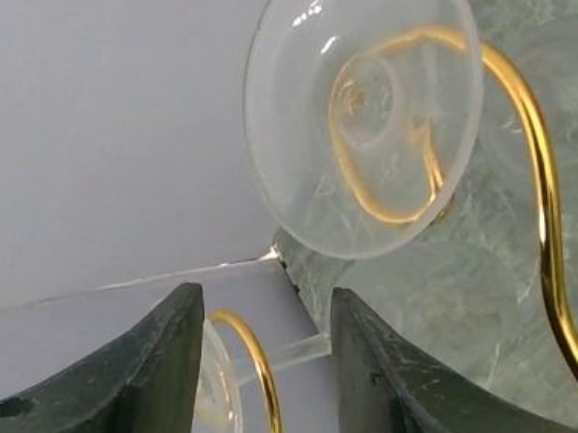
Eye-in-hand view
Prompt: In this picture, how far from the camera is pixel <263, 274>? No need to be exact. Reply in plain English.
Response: Its depth is about 64 centimetres.

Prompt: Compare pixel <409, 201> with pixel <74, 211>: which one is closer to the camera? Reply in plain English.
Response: The closer one is pixel <409, 201>.

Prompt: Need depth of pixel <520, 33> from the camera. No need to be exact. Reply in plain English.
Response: Estimated at 39 centimetres.

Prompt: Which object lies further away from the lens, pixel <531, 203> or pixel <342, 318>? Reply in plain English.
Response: Pixel <531, 203> is deeper.

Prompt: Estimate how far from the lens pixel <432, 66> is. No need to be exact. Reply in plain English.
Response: Around 13 centimetres.

